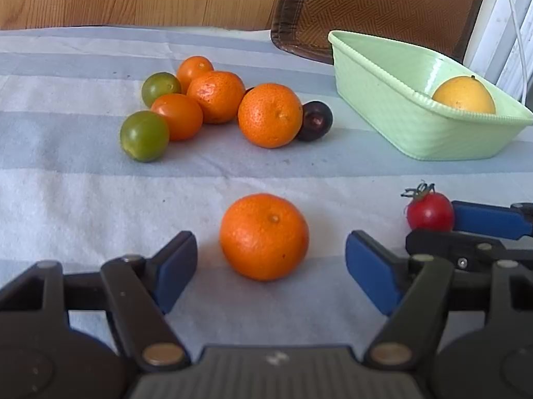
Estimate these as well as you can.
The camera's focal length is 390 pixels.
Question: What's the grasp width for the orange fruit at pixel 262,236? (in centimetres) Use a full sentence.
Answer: The real width of the orange fruit at pixel 262,236 is roughly 3.7 centimetres.

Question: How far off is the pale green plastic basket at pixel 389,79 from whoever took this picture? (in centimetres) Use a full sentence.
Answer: The pale green plastic basket at pixel 389,79 lies at roughly 26.9 centimetres from the camera.

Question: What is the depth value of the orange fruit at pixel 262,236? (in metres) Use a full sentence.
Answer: The orange fruit at pixel 262,236 appears at a camera distance of 0.150 metres.

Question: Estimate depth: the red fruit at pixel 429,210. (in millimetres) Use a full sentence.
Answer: Along the camera's viewing axis, the red fruit at pixel 429,210 is 199 millimetres out.

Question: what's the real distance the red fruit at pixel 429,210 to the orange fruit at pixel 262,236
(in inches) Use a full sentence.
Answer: The Euclidean distance from the red fruit at pixel 429,210 to the orange fruit at pixel 262,236 measures 4.0 inches.

